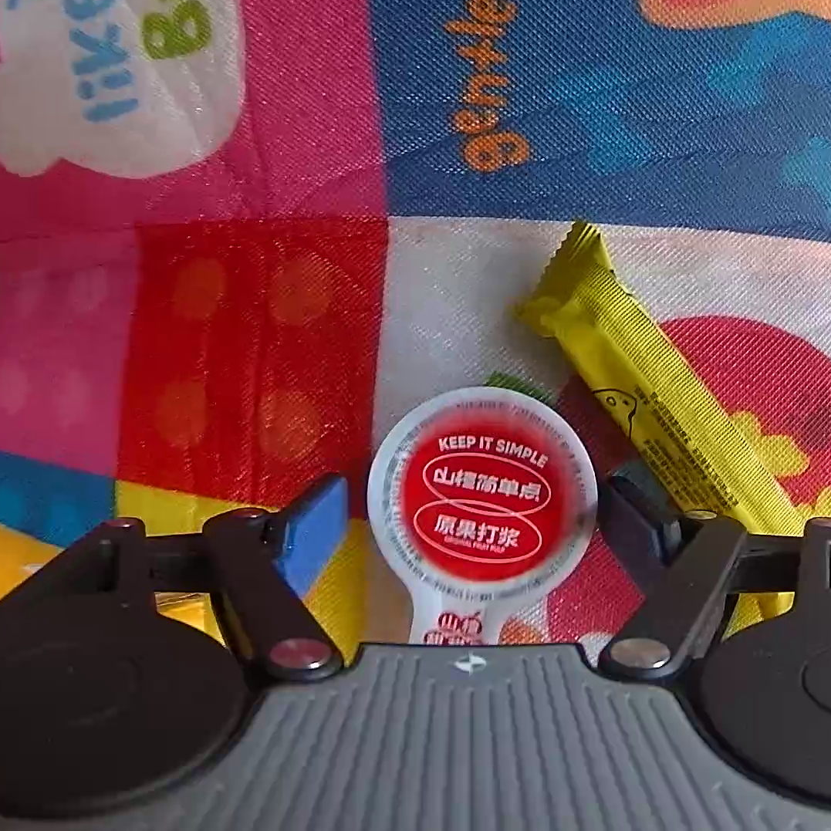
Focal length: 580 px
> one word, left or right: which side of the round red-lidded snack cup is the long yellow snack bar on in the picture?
Right
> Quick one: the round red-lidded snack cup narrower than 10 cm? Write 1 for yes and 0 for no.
1
